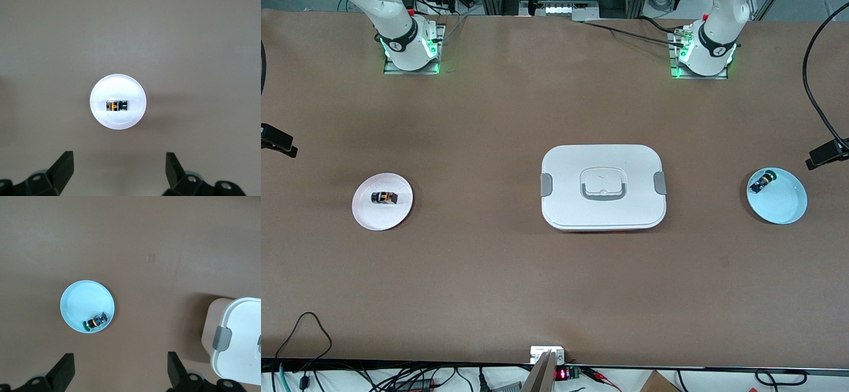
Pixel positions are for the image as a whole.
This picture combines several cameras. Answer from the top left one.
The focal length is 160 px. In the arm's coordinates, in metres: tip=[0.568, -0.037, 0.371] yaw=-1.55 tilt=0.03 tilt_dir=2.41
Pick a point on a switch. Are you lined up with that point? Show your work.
Switch: at (117, 105)
Spot straight below the gripper: (129, 101)
Error right in the picture ≈ -0.038 m
Error up in the picture ≈ -0.008 m
Picture right, in the arm's axes = (cos(yaw), sin(yaw)) = (cos(-1.55), sin(-1.55)) = (0.021, -1.000)
Picture up, in the arm's axes = (-sin(yaw), cos(yaw)) = (1.000, 0.021)
Move = error right × picture right + error up × picture up = -0.038 × (0.021, -1.000) + (-0.008) × (1.000, 0.021) = (-0.009, 0.038) m
New position = tip + move = (0.568, -0.037) + (-0.009, 0.038) = (0.559, 0.001) m
Length of the move = √((-0.009)² + 0.038²) = 0.039 m
Lined up (within 0.02 m)? 0.039 ≥ 0.02, so no
